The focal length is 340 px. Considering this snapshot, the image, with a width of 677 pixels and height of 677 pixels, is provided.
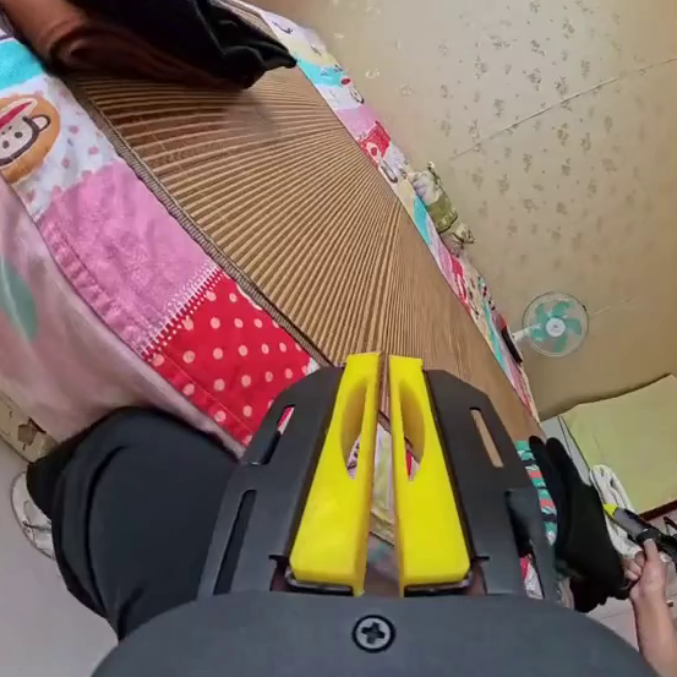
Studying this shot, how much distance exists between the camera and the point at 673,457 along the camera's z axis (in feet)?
5.576

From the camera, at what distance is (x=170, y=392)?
0.869ft

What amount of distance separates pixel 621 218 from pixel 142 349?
98.74 inches

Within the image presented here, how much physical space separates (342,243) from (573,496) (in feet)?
2.972

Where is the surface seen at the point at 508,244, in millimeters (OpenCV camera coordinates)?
(1043, -608, 1945)

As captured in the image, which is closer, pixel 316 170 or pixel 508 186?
pixel 316 170

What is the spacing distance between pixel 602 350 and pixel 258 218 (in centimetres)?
279.9

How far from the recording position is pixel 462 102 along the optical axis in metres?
1.560

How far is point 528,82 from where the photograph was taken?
1.399 m

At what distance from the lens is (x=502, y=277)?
2.074 metres

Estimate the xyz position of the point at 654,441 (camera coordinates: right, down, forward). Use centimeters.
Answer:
(244.5, 77.5, 187.5)

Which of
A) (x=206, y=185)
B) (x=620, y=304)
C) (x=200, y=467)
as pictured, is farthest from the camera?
(x=620, y=304)

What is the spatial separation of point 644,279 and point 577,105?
130.7 cm

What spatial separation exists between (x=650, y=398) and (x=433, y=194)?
2.502 m

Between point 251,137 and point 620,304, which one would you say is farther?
point 620,304

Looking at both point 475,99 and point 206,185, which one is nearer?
point 206,185

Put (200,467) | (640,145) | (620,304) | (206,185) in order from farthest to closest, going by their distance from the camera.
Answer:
(620,304) → (640,145) → (206,185) → (200,467)

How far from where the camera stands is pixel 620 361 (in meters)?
2.202

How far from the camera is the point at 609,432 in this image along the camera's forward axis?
2157 millimetres

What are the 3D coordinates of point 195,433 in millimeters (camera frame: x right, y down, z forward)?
(-124, 78, 276)

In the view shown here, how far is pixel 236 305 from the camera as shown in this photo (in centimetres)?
32.8

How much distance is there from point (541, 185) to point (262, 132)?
1.847 metres

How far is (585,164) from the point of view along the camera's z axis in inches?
61.24
